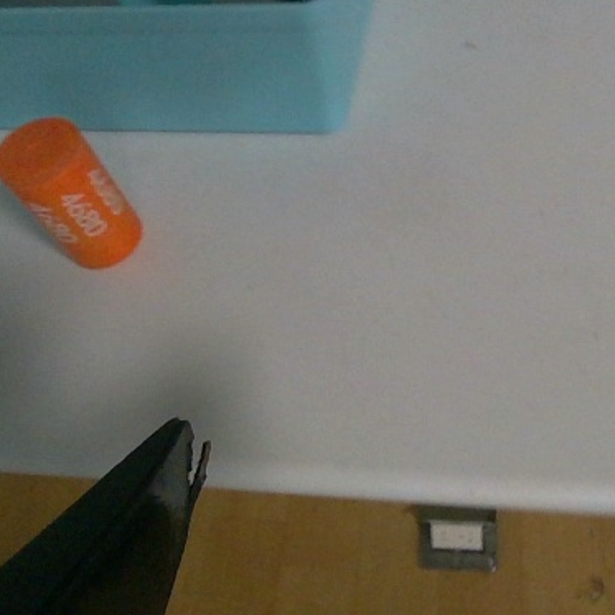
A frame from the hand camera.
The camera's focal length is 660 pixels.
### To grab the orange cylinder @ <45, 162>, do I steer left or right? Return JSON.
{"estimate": "left"}

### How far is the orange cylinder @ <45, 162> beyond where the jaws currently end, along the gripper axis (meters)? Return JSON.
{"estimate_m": 0.238}

